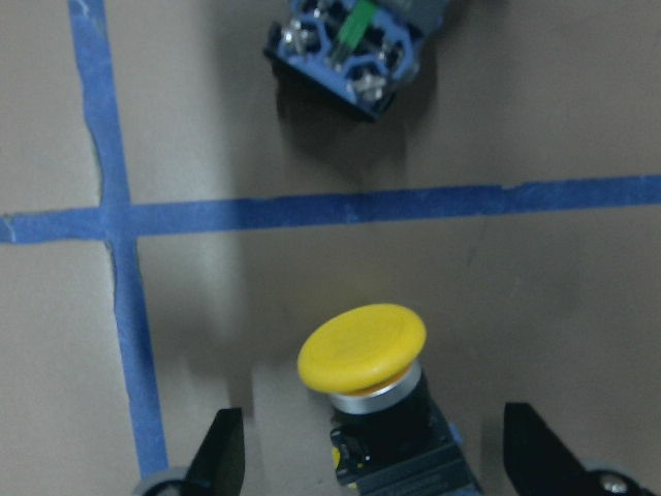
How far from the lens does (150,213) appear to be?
0.485ft

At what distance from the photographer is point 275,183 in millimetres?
149

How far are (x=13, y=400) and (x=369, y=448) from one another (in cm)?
11.7

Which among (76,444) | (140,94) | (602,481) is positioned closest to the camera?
(602,481)

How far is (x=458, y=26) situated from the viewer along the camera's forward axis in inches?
5.68

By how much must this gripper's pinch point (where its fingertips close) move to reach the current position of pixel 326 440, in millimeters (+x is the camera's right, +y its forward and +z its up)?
(-15, 9, -10)

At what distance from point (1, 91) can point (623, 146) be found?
0.626 feet

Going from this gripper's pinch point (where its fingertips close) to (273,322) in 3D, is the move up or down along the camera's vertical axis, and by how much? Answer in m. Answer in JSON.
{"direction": "up", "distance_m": 0.033}

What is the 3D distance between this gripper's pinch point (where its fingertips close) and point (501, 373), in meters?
0.049

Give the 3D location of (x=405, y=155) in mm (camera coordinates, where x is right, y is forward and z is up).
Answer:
(23, 151, 30)

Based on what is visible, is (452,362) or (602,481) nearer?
(602,481)

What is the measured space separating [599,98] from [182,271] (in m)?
0.143

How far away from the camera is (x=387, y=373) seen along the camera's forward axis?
0.129m

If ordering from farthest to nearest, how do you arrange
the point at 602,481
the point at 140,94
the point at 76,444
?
the point at 76,444, the point at 140,94, the point at 602,481

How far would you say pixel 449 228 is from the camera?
0.157 m

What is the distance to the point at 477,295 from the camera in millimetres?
161

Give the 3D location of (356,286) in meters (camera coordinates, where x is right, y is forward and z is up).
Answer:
(0.008, 0.158, -0.012)

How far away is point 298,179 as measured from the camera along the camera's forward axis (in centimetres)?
14.9

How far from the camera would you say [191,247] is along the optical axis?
151 mm

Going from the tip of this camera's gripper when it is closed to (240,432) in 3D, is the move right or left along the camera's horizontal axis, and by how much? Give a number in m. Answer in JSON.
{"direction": "left", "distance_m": 0.040}

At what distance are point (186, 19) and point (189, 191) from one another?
5.0cm

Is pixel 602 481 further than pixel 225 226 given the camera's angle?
No

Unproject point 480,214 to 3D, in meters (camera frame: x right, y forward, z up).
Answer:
(0.048, 0.156, 0.012)

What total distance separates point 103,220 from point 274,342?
0.216 ft

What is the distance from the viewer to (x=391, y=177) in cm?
15.2

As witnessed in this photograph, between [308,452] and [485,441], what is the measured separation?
2.53 inches

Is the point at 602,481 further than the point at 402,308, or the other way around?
the point at 402,308
